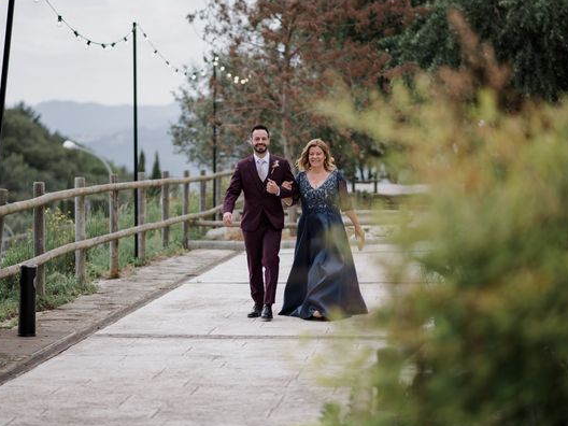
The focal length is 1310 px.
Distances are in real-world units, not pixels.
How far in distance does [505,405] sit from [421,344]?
33 centimetres

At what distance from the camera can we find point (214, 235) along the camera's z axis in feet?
74.4

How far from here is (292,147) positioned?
2512 centimetres

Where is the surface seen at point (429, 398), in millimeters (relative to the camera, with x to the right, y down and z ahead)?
(484, 617, 4359)

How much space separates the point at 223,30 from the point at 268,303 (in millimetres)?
13220

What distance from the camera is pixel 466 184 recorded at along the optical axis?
4423 mm

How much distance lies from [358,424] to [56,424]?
392cm

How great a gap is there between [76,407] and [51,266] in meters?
7.81

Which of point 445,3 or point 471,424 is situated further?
point 445,3

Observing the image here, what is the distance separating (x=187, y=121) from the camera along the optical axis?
55.0 meters

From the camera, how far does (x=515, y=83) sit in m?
27.4

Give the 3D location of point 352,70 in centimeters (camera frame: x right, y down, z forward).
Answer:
(128, -268, 2452)

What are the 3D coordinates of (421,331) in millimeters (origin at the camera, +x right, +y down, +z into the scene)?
(453, 392, 4325)

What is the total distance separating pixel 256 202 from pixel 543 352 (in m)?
8.72

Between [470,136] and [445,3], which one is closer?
[470,136]

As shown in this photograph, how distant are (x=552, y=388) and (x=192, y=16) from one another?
21226 millimetres

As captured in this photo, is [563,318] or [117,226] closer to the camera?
[563,318]

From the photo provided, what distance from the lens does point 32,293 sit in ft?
37.8

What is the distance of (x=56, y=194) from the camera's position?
1385 centimetres

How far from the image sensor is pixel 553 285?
416 cm

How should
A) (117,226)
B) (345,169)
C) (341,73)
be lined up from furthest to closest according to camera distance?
(345,169), (341,73), (117,226)

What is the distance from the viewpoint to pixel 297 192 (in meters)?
13.0

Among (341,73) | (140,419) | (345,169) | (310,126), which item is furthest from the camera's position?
(345,169)
